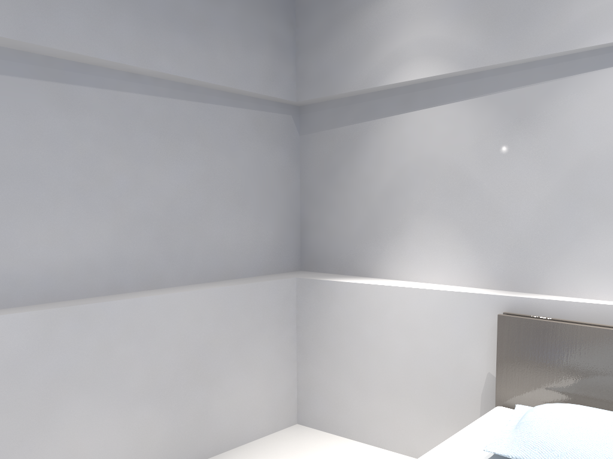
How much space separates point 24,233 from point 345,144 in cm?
184

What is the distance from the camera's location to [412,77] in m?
2.84

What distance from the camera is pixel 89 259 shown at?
8.22ft

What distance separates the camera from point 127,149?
2635mm

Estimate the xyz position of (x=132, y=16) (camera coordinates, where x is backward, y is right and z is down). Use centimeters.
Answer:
(-252, -82, -101)

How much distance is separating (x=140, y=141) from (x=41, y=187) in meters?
0.55

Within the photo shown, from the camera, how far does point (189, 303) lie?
2.70 m

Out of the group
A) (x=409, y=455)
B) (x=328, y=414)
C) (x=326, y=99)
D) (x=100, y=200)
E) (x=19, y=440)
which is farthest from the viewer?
(x=326, y=99)

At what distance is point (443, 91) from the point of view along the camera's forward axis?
2.81m

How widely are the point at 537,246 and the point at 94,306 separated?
6.75 ft

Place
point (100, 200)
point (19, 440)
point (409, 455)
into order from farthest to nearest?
point (409, 455) > point (100, 200) > point (19, 440)

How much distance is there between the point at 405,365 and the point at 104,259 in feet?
5.32

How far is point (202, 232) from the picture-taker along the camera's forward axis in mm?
2974

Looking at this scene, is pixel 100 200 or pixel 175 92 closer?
pixel 100 200

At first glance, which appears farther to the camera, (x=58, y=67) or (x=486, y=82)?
(x=486, y=82)

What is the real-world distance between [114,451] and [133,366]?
1.28 ft

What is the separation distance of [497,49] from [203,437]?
2.44 m

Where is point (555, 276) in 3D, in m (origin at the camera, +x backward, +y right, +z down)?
(-2.46, 1.15, 0.22)

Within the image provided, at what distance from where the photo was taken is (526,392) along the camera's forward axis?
233cm

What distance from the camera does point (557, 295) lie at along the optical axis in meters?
2.46

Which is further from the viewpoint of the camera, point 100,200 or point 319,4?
point 319,4

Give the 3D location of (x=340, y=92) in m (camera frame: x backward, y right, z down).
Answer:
(-3.16, 0.20, -0.81)

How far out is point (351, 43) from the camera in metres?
3.10
